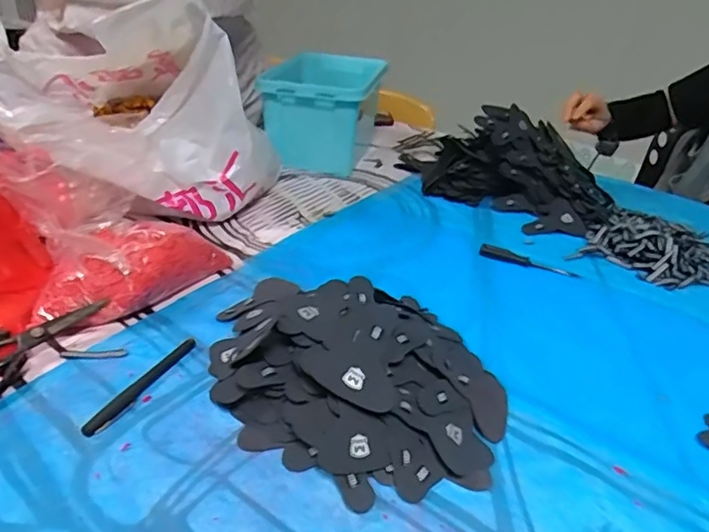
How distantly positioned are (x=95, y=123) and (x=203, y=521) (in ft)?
1.795

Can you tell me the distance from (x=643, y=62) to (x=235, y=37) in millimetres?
1716

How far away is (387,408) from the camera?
1.586ft

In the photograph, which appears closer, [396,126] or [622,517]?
[622,517]

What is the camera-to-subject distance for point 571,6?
200.1 centimetres

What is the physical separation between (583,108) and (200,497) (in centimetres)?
87.7

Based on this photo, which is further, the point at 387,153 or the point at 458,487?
the point at 387,153

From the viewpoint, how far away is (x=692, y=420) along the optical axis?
547 mm

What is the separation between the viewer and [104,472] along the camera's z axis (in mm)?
466

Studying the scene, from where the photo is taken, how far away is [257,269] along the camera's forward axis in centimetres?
75.8

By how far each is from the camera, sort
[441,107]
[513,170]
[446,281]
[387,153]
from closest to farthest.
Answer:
1. [446,281]
2. [513,170]
3. [387,153]
4. [441,107]

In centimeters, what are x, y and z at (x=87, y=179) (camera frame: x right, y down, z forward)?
(-37.7, -12.2, 79.1)

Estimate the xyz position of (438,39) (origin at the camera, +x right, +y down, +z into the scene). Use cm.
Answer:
(27.4, -73.5, 181.6)

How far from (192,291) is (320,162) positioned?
47.6 centimetres

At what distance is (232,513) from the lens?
0.442m

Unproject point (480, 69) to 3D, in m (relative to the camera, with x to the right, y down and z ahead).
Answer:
(0.453, -0.705, 2.004)

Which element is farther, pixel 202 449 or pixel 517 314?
pixel 517 314

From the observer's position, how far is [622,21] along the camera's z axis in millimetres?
2017

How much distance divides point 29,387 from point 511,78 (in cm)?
192.3

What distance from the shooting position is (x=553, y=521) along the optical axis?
1.461ft

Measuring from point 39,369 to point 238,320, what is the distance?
20.9 cm

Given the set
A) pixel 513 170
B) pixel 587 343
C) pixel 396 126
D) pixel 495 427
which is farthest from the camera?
pixel 396 126

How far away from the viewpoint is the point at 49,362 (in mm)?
592
